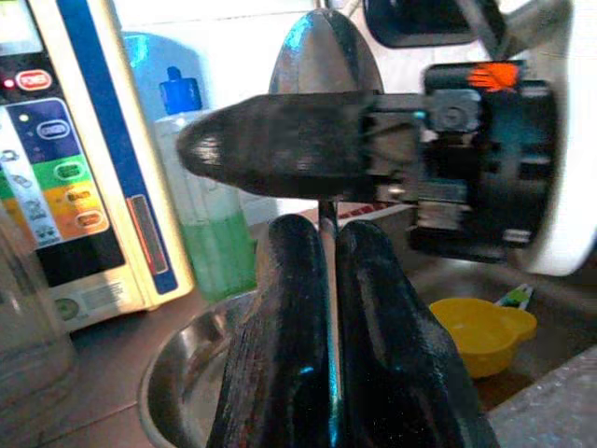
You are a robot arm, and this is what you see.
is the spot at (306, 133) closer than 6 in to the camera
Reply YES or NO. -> YES.
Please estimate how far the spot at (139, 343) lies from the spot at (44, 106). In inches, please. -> Roughly 7.6 in.
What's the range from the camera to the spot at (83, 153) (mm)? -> Roughly 277 mm.
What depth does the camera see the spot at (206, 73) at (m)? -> Roughly 0.479 m.
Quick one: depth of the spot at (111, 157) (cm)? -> Roughly 28.6 cm.
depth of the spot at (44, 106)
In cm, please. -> Roughly 26.0 cm.
